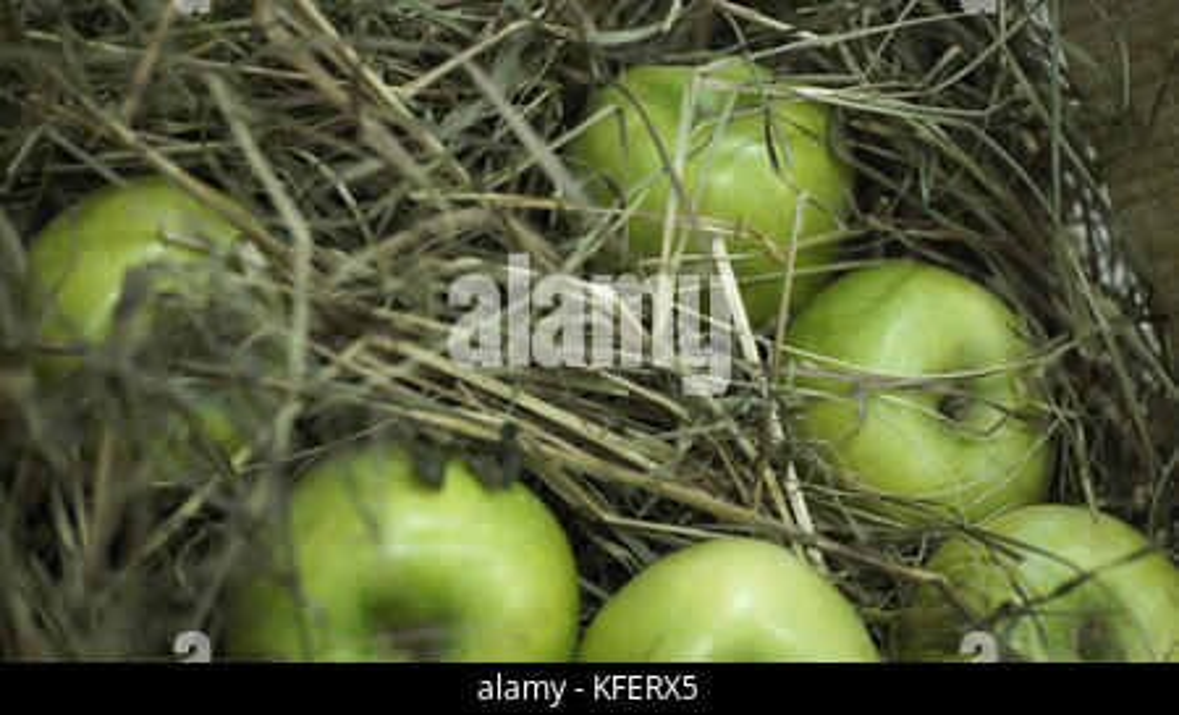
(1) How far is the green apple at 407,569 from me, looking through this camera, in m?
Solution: 0.418 m.
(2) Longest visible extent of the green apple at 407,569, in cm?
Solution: 7.7 cm.
